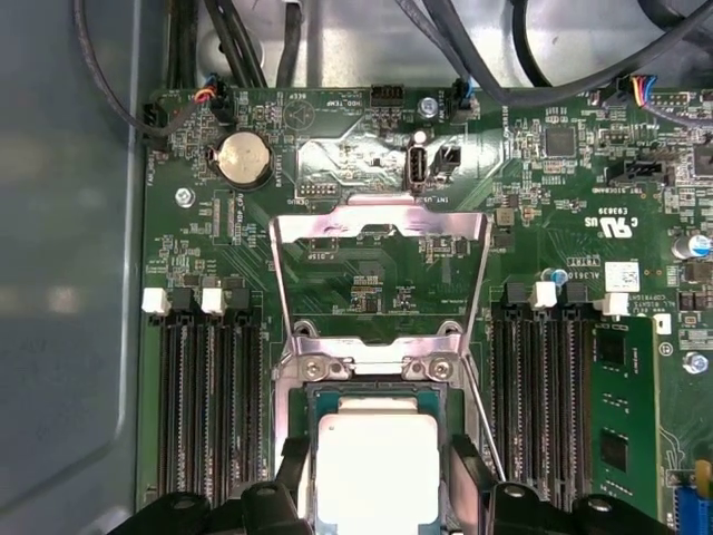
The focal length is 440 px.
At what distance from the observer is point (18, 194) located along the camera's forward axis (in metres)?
0.111

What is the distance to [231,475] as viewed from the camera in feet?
0.534

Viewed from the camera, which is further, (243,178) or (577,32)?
(577,32)

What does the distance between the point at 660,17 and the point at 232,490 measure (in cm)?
23.7

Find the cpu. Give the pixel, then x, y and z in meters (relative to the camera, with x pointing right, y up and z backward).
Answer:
(378, 478), at (0.008, -0.073, -0.155)

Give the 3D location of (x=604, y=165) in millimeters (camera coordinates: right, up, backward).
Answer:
(98, 42, -171)

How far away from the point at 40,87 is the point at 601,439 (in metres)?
0.205

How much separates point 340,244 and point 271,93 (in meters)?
0.066

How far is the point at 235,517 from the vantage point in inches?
3.92

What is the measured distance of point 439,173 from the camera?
171 mm

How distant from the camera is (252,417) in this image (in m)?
0.164

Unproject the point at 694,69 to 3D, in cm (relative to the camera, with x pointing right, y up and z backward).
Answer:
(14.4, 8.6, -18.5)

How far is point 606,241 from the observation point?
16.9cm

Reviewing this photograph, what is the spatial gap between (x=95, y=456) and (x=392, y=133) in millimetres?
155

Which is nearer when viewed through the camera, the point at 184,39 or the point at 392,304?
the point at 392,304

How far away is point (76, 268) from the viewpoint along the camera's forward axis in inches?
5.30

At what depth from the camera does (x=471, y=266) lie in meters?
0.169

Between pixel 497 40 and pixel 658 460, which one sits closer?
pixel 658 460
